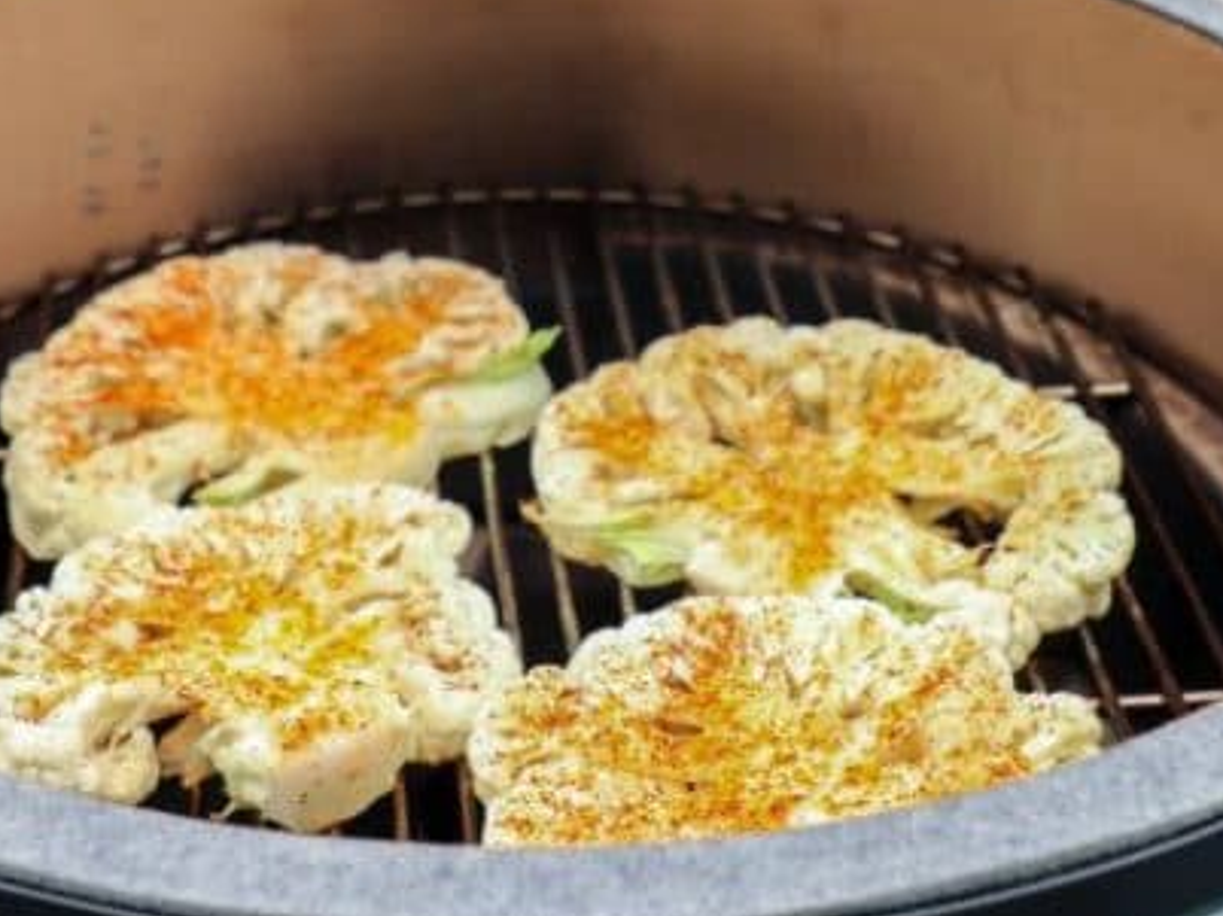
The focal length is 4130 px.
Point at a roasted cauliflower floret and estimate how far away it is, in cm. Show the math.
Pixel: (762, 725)
Edge pixels: (470, 750), (1087, 701)
Size in pixels = √((1087 − 470)² + (750 − 701)²) = 619 px
Real size ≈ 15.5 cm
Distance from the camera = focal length × real size ÷ size in pixels = 4130 × 15.5 ÷ 619 = 103.4 cm
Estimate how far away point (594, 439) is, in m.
1.189
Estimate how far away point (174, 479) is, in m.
1.192
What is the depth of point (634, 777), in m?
1.022
